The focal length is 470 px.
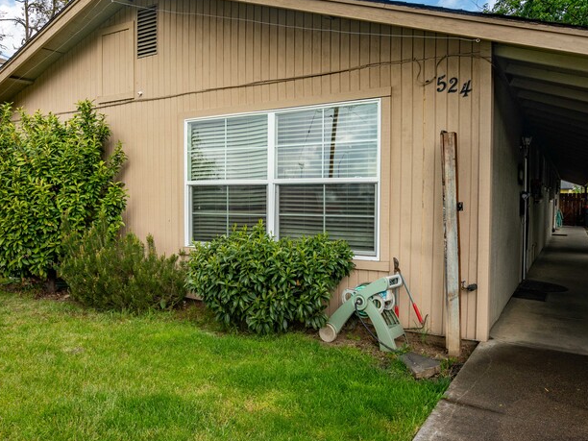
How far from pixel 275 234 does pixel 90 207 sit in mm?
2716

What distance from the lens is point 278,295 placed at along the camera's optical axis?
4574 mm

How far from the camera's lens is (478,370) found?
12.4ft

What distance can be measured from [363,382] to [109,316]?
3.27m

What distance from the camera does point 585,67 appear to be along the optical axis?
3.97 m

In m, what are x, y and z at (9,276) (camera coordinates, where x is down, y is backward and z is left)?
(0.80, -6.63, 4.06)

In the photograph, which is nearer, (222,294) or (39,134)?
(222,294)

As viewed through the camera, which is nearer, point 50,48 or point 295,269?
point 295,269

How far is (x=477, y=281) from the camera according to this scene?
4.41m

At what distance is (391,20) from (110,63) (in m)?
4.31

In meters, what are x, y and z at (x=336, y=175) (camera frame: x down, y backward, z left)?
(-0.47, -4.95, -0.44)

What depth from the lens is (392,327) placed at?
4.34m

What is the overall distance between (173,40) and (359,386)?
4824 millimetres

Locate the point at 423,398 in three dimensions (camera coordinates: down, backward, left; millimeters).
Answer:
(1216, -3266, -879)

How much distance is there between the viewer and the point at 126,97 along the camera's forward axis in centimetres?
656

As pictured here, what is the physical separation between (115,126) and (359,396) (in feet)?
17.1

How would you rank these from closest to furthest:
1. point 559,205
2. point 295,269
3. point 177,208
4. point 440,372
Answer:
1. point 440,372
2. point 295,269
3. point 177,208
4. point 559,205

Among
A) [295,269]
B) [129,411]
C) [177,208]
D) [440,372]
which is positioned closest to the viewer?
[129,411]

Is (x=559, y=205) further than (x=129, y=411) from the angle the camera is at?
Yes

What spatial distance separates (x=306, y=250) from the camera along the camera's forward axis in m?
4.63

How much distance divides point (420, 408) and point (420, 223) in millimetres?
1935

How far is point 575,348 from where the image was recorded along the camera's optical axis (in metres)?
4.40

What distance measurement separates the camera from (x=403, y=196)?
15.2ft
